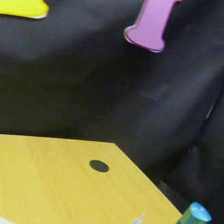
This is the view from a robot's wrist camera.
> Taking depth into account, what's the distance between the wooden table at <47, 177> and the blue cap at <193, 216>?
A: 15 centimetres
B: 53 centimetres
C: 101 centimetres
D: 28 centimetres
D
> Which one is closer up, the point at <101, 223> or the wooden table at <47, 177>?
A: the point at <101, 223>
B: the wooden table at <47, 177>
A
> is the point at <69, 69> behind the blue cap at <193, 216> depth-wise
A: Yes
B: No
A
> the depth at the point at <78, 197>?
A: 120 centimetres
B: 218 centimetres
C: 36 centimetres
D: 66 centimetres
C
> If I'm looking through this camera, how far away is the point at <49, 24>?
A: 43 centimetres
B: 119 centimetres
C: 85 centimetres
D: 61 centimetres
A
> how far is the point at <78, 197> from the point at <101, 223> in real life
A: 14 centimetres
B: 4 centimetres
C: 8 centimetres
C
